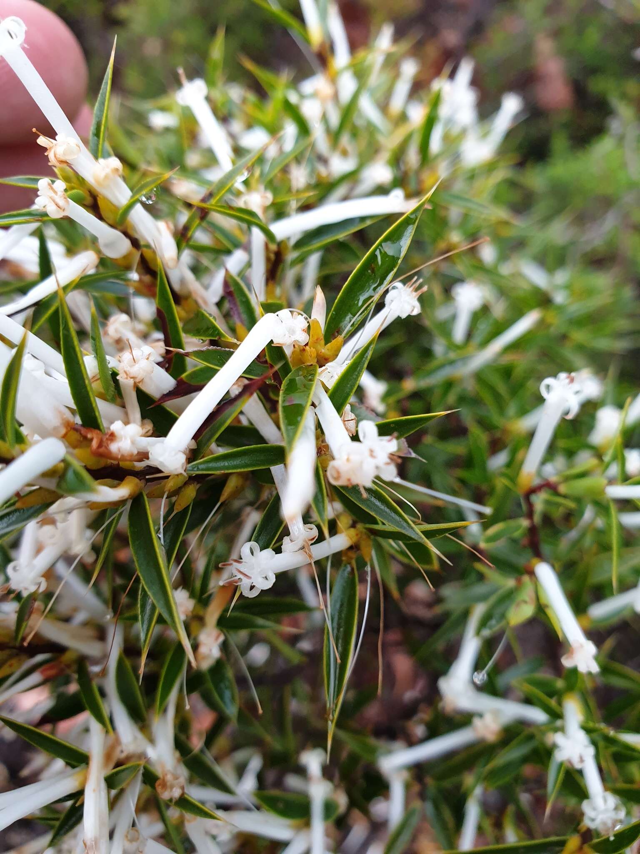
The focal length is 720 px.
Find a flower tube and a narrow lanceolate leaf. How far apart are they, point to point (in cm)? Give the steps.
Flower tube: pixel (223, 383), depth ≈ 6.3 cm
Narrow lanceolate leaf: pixel (341, 641), depth ≈ 7.3 cm
Gap across the image ≈ 2.8 cm
Depth gap = 7.3 − 6.3 = 1.0 cm
Total distance = √(gap across the image² + depth gap²) = √(2.8² + 1.0²) = 3.0 cm
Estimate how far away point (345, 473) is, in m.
0.06
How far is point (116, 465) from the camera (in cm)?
6.5
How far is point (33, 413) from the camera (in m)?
0.06
